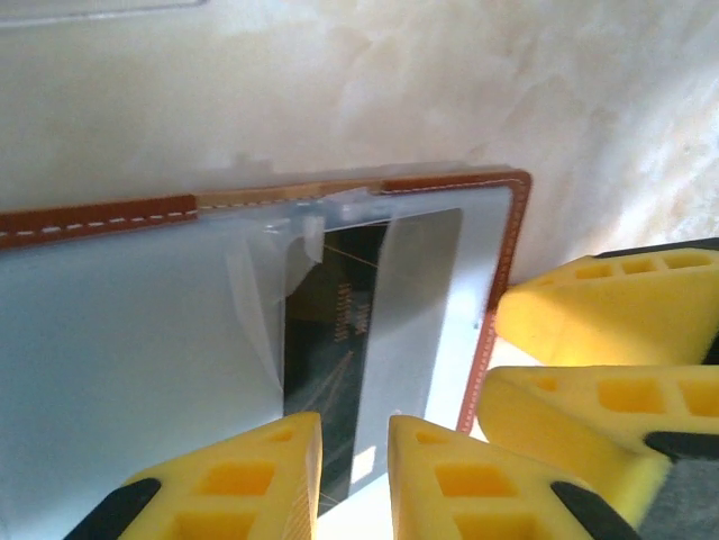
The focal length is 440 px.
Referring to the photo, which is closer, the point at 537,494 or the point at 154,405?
the point at 537,494

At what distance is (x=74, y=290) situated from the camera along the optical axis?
0.243 feet

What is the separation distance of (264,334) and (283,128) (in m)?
0.04

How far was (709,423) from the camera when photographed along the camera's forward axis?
69mm

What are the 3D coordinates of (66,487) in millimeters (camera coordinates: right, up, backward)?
(-56, -42, -86)

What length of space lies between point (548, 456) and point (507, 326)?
0.06 meters

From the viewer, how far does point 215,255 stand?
0.09 meters

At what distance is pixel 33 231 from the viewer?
67 millimetres

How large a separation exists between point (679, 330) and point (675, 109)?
11.4 cm

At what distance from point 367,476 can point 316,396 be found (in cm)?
5.1

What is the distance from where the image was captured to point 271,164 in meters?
0.09

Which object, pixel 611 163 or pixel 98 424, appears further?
pixel 611 163

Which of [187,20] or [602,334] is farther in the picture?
[602,334]

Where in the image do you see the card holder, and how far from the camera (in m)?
(102,219), 0.073 m

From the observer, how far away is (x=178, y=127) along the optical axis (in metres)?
0.07

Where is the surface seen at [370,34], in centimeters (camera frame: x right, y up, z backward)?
(0.4, 4.8, -8.8)

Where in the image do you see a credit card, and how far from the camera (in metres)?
(416,305), 0.129 metres

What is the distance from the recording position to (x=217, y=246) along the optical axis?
0.283 ft

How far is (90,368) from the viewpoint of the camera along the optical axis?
8.0 cm
